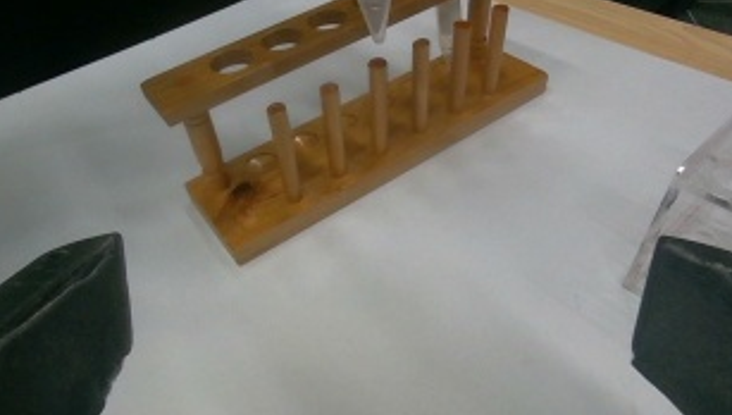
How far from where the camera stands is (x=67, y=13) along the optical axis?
0.581 m

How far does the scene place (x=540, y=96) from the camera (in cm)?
36.5

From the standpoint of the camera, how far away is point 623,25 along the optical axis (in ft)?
1.522

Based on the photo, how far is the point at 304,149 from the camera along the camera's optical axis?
1.044ft

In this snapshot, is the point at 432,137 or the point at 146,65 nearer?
the point at 432,137

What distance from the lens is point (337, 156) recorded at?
288mm

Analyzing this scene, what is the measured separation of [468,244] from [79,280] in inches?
9.01

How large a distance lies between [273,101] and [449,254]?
0.640 ft

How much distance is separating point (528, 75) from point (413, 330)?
204 mm

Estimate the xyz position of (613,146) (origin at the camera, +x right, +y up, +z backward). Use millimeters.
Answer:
(149, 36, -324)

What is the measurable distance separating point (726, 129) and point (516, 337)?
11.9 centimetres

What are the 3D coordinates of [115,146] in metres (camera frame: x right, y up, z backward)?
(-0.182, 0.044, -0.364)

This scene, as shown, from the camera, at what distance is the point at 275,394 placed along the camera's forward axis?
0.223 m

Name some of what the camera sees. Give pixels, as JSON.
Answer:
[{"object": "wooden rack", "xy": [349, 118]}]

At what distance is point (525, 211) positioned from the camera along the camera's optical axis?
0.957 ft

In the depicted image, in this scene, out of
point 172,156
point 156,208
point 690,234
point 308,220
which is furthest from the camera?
point 172,156

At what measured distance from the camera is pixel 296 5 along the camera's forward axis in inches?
19.89

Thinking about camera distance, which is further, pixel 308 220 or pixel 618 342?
pixel 308 220
